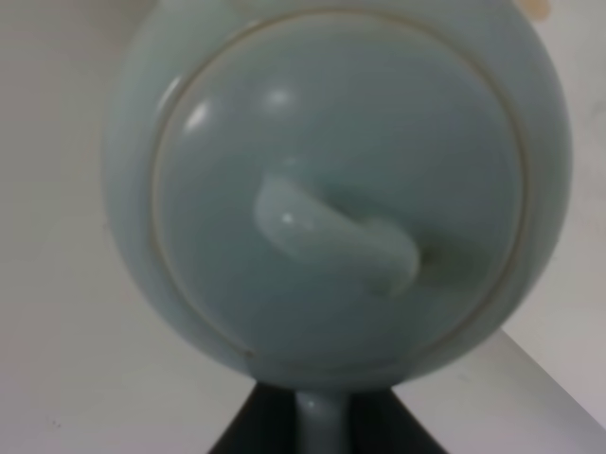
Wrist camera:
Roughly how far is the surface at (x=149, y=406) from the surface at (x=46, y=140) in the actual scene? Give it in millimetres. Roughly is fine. 165 millimetres
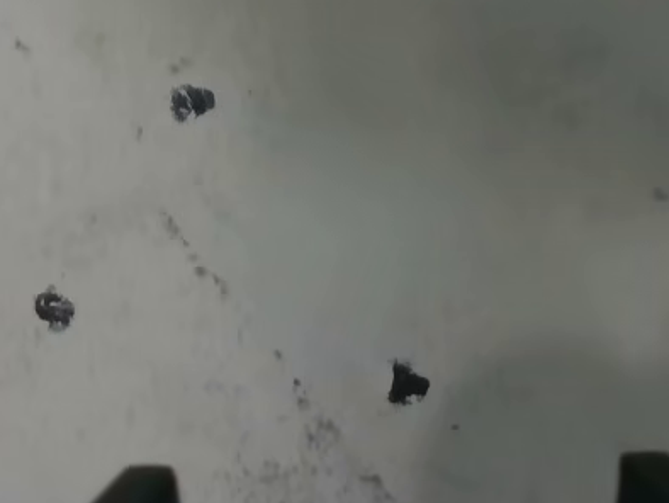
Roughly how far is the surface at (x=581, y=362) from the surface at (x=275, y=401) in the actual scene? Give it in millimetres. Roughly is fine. 70 millimetres
